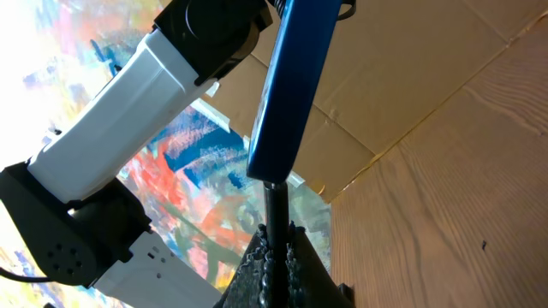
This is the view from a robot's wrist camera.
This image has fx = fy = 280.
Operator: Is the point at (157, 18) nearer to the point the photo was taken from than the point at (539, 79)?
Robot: yes
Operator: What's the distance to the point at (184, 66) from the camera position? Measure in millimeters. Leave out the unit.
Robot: 217
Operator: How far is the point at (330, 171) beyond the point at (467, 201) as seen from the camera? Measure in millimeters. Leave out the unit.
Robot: 412
